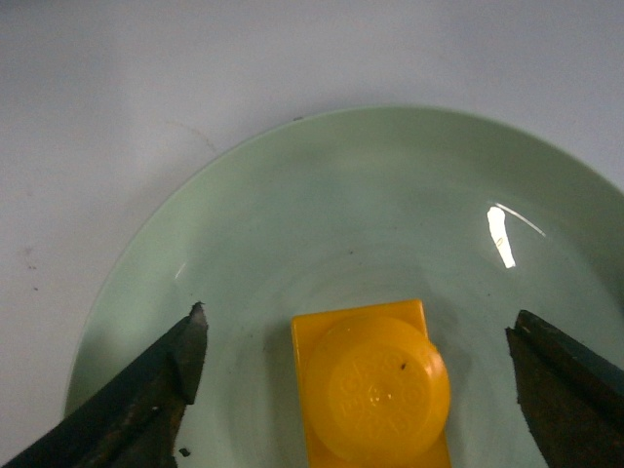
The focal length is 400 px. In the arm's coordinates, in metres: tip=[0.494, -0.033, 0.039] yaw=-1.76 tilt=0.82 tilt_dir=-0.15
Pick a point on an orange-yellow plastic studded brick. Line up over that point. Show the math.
Orange-yellow plastic studded brick: at (372, 389)
Where the gripper would land: (355, 330)
Gap right in the picture ≈ 0.002 m
Gap up in the picture ≈ -0.013 m
Picture right, in the arm's axes = (cos(yaw), sin(yaw)) = (cos(-1.76), sin(-1.76)) = (-0.188, -0.982)
Picture up, in the arm's axes = (-sin(yaw), cos(yaw)) = (0.982, -0.188)
Move = gap right × picture right + gap up × picture up = 0.002 × (-0.188, -0.982) + (-0.013) × (0.982, -0.188) = (-0.013, 0.000) m
Target = tip + move = (0.494, -0.033) + (-0.013, 0.000) = (0.481, -0.033) m
Distance to move = √((-0.013)² + 0.000²) = 0.013 m
Lined up before moving (within 0.02 m)? 0.013 < 0.02, so yes
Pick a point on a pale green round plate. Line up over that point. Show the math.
Pale green round plate: at (390, 215)
Where the gripper would land: (355, 330)
Gap right in the picture ≈ 0.014 m
Gap up in the picture ≈ 0.038 m
Picture right, in the arm's axes = (cos(yaw), sin(yaw)) = (cos(-1.76), sin(-1.76)) = (-0.188, -0.982)
Picture up, in the arm's axes = (-sin(yaw), cos(yaw)) = (0.982, -0.188)
Move = gap right × picture right + gap up × picture up = 0.014 × (-0.188, -0.982) + 0.038 × (0.982, -0.188) = (0.035, -0.021) m
Target = tip + move = (0.494, -0.033) + (0.035, -0.021) = (0.529, -0.054) m
Distance to move = √(0.035² + (-0.021)²) = 0.041 m
Lined up before moving (within 0.02 m)? 0.041 ≥ 0.02, so no
